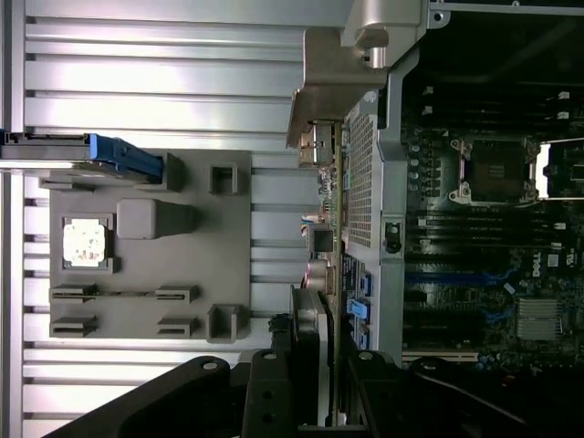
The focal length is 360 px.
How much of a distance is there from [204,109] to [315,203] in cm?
16.2

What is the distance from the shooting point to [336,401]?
0.12 m

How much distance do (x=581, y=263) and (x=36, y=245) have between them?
60.3 centimetres

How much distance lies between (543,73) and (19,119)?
0.56 meters

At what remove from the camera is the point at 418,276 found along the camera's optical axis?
0.38m

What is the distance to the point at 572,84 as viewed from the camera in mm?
379

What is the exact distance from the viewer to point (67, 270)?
0.38 metres

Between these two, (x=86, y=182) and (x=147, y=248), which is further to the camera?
(x=147, y=248)

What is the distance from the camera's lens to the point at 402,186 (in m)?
0.23

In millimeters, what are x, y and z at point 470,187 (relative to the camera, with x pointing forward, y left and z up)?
(382, -192, 38)

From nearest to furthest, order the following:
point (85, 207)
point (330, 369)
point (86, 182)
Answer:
point (330, 369) → point (86, 182) → point (85, 207)

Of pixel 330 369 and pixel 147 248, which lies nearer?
pixel 330 369

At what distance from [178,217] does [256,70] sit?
188 millimetres

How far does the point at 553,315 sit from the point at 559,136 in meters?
0.19

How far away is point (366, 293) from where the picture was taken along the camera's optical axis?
255 mm

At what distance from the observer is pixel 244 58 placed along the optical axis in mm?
396

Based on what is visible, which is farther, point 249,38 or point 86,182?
point 249,38

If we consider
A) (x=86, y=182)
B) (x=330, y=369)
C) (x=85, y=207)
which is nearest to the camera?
(x=330, y=369)

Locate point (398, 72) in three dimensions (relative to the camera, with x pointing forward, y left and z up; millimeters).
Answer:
(245, -74, 104)

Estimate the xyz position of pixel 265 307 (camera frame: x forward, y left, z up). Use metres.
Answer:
(0.405, 0.028, -0.095)

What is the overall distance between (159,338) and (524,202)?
419mm

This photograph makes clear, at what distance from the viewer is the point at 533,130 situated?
0.38 m

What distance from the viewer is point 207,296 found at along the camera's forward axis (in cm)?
39.9
